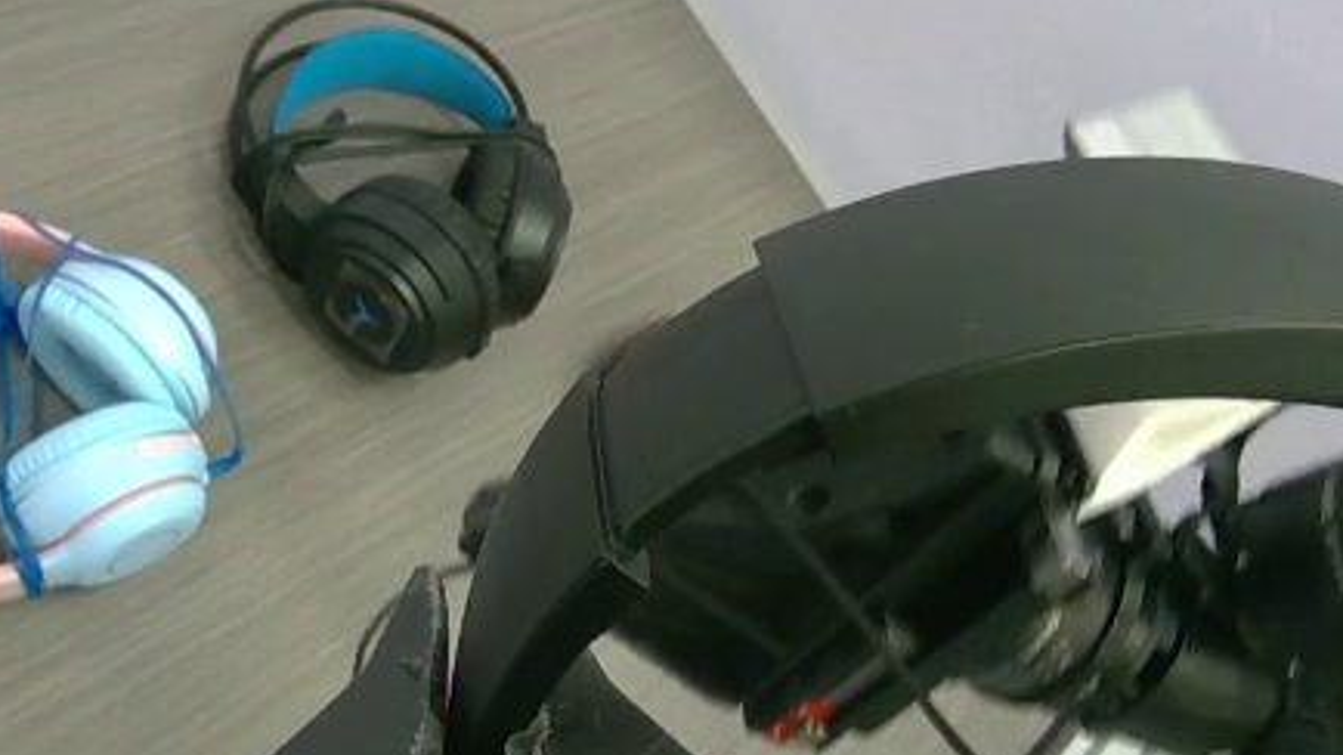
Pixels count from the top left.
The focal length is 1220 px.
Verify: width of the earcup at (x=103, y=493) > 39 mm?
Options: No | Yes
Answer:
Yes
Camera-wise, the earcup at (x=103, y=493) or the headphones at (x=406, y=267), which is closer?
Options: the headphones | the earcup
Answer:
the earcup
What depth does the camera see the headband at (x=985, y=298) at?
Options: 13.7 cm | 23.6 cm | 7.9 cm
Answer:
7.9 cm
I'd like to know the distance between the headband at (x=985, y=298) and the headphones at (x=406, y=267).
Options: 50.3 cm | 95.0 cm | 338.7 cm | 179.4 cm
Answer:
50.3 cm
